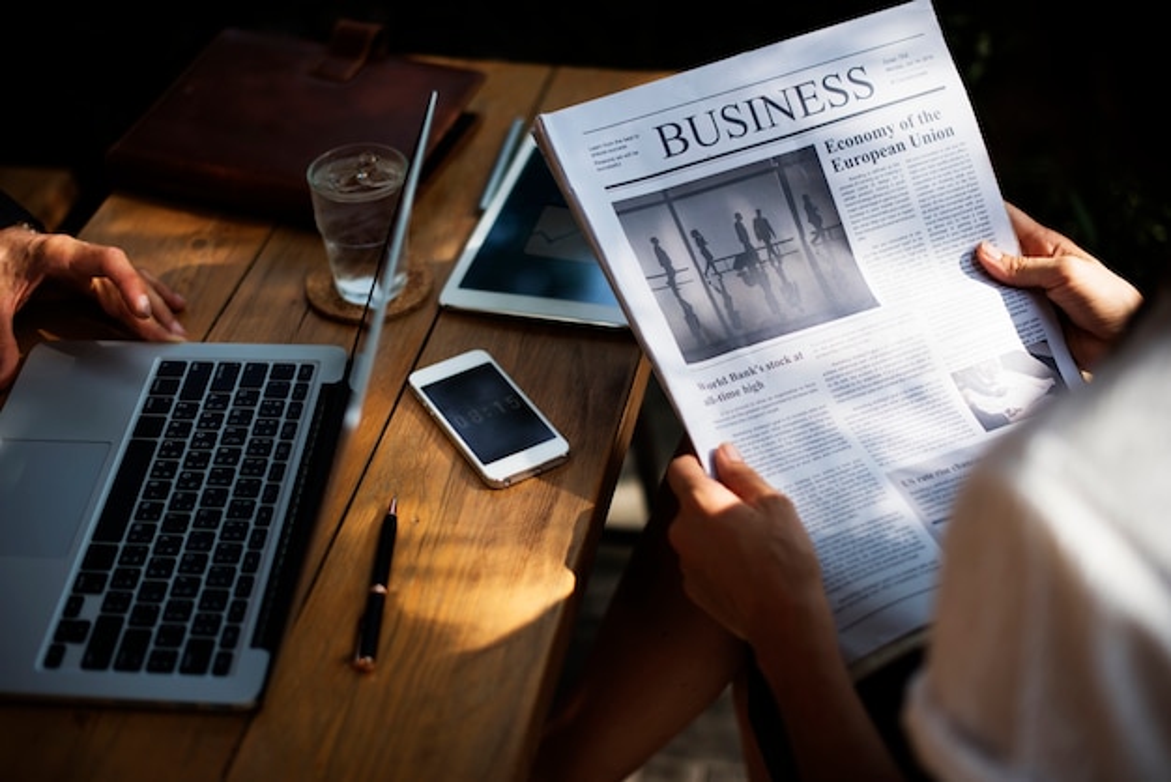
**Identify the larger of the clear glass of water at [358, 214] and the phone screen at [487, 412].**
clear glass of water

**Depth to the clear glass of water at [358, 214], please. Answer in m. A rough figure will do.**
1.3

**Does the width of the phone screen at [487, 412] exceed 0.097 metres? Reply YES or NO.**
NO.

